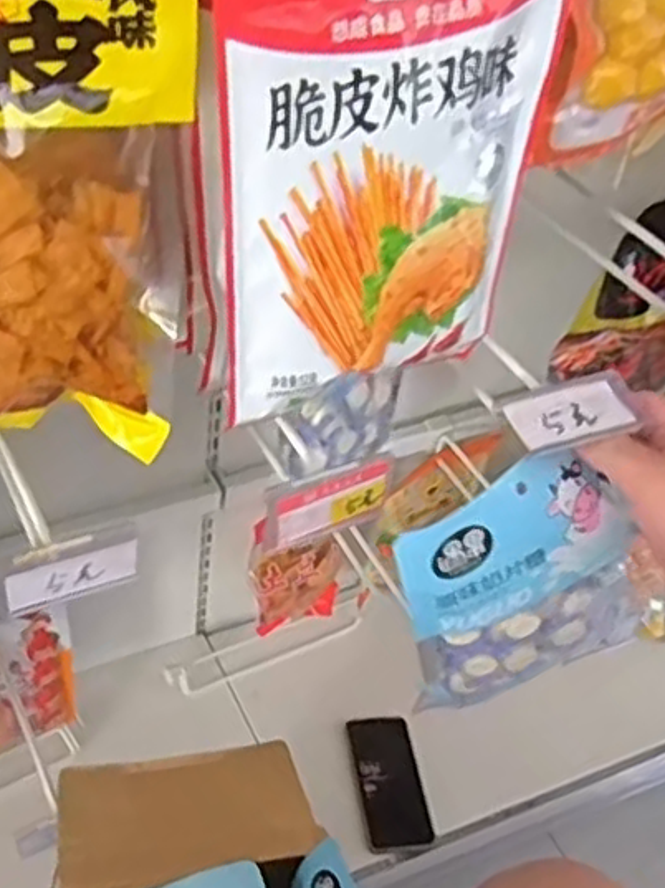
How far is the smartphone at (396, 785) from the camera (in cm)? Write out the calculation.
Opposite edges: (374, 717), (404, 852)
True span parallel to the image plane ≈ 15.9 cm
Apparent span = √((404 - 374)² + (852 - 717)²) = 138 px
Focal length ≈ 940 px
Depth = focal length · true span / apparent span = 940 · 15.9 / 138 = 108.3 cm
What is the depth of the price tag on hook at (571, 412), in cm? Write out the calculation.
Opposite edges: (510, 430), (632, 396)
True span parallel to the image plane ≈ 7.1 cm
Apparent span = √((632 - 510)² + (430 - 396)²) = 127 px
Depth = focal length · true span / apparent span = 940 · 7.1 / 127 = 52.6 cm
